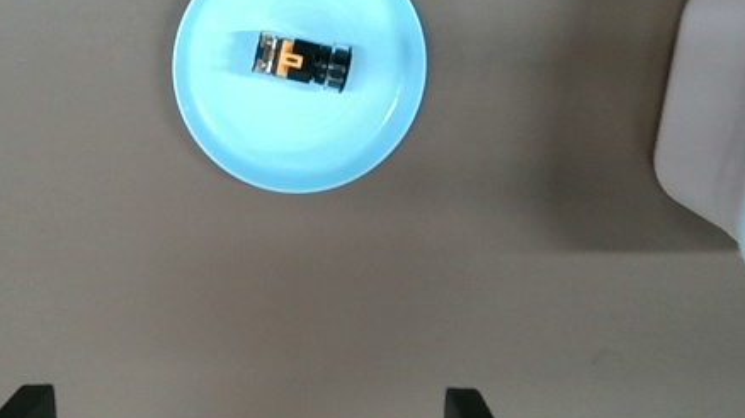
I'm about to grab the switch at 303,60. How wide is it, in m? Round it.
0.03 m.

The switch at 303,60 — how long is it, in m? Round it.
0.07 m.

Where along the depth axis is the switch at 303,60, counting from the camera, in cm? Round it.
46 cm.

